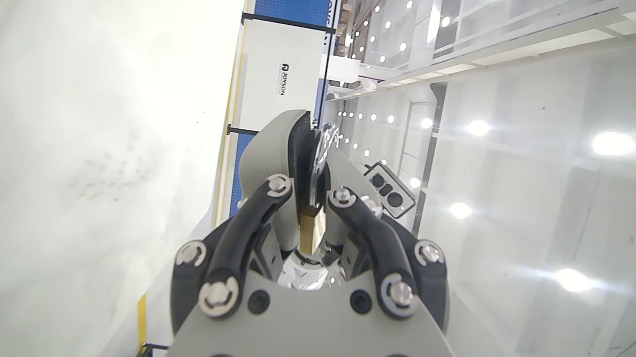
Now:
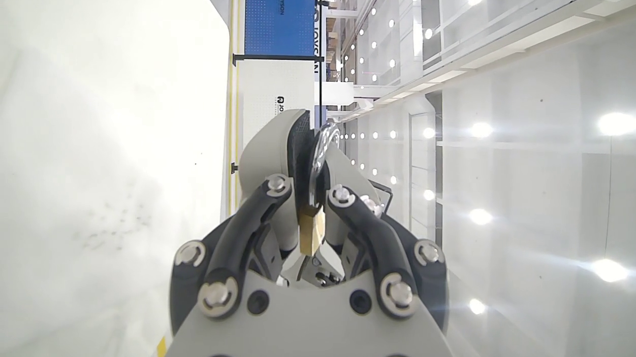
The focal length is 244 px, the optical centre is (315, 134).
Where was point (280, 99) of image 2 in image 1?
[285, 66]
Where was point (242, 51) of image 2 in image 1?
[251, 10]
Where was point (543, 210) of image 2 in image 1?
[522, 214]
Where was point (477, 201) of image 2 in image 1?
[460, 195]
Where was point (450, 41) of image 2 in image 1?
[466, 33]
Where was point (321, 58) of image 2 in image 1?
[332, 30]
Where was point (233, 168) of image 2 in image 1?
[229, 129]
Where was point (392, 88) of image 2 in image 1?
[399, 72]
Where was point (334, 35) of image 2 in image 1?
[348, 7]
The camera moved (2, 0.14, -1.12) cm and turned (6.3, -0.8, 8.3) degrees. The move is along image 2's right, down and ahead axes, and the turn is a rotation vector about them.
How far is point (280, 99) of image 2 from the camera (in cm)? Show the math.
Match in image 1: (285, 66)
Lens distortion: small
Without the rotation = (285, 66) rotated by (-6.3, 0.8, -8.3) degrees = (282, 99)
Disparity in x = 282 − 280 = 2 px, too small to triangulate
Depth by eye ≈ 321.2 cm
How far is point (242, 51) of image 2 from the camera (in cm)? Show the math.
Match in image 1: (251, 10)
Lens distortion: small
Without the rotation = (251, 10) rotated by (-6.3, 0.8, -8.3) degrees = (243, 52)
Disparity in x = 243 − 242 = 1 px, too small to triangulate
Depth by eye ≈ 314.4 cm
